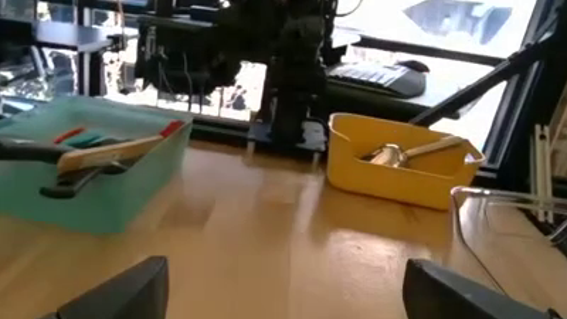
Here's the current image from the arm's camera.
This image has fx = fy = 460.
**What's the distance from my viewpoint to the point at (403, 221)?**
584 mm.

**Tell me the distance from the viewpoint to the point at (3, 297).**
321 mm.

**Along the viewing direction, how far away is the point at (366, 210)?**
599 mm.

